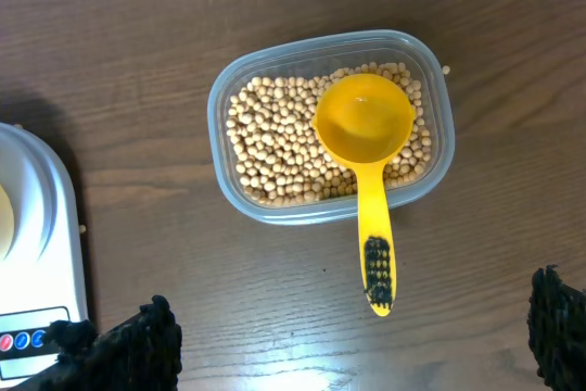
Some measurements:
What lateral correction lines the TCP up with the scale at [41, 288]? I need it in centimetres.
24.5 cm left

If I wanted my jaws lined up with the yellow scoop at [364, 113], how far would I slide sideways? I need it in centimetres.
1.6 cm right

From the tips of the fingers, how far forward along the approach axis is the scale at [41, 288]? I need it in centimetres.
about 15.3 cm

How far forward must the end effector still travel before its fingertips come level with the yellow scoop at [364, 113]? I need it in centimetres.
about 17.8 cm

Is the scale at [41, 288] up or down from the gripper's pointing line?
down

